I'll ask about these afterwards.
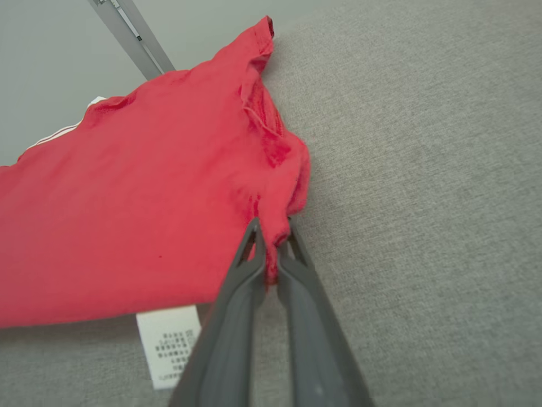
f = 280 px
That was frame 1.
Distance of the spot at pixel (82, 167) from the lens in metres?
About 0.257 meters.
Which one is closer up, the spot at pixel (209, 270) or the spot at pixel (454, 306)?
The spot at pixel (454, 306).
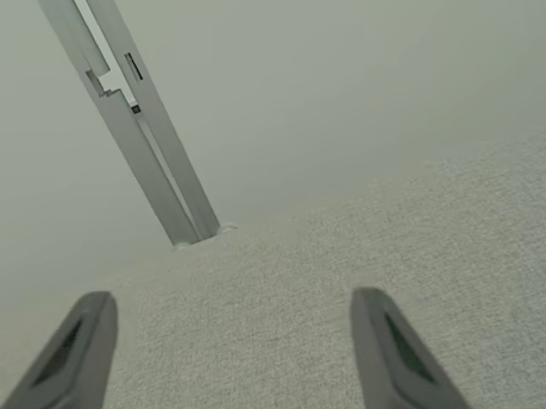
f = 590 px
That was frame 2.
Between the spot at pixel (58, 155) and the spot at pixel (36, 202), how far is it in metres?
About 0.081 meters.
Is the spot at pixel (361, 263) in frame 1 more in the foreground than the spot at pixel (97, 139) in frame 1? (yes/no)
Yes.
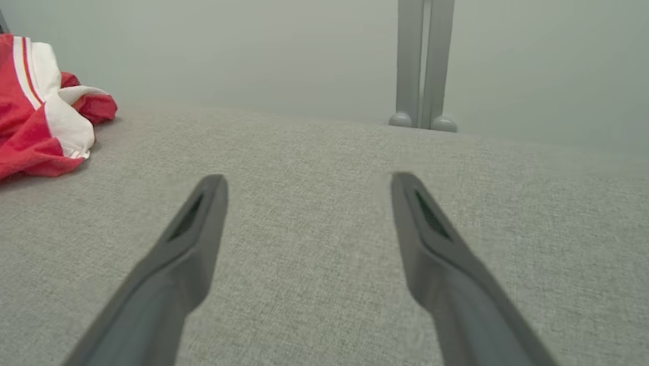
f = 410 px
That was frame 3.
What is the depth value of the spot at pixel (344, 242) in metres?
About 0.255 meters.
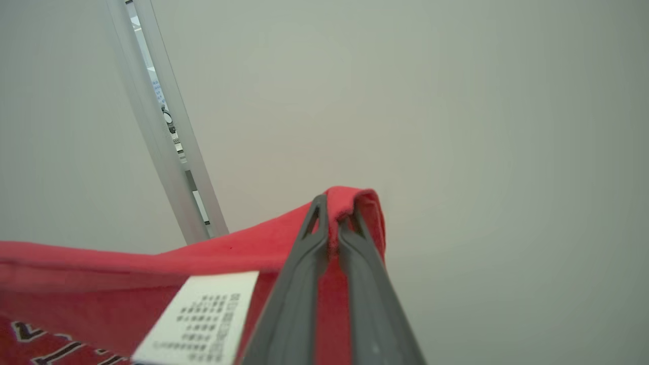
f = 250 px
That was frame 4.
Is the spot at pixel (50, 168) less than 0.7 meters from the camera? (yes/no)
Yes.
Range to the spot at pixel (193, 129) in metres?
About 0.435 meters.
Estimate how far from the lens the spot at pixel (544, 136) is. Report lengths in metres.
About 0.420 meters.
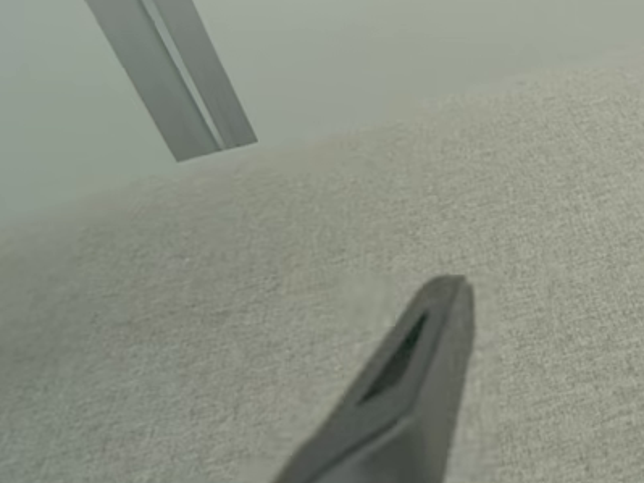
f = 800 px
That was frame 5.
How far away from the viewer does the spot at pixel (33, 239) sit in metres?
About 0.442 meters.
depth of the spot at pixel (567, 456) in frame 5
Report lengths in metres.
About 0.209 meters.
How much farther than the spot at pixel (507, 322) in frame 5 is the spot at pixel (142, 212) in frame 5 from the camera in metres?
About 0.169 meters.
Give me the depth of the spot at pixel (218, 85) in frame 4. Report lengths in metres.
About 0.420 meters.
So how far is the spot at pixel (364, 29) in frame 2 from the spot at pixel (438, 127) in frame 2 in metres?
About 0.156 meters.
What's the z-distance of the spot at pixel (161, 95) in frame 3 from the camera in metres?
About 0.864 meters.
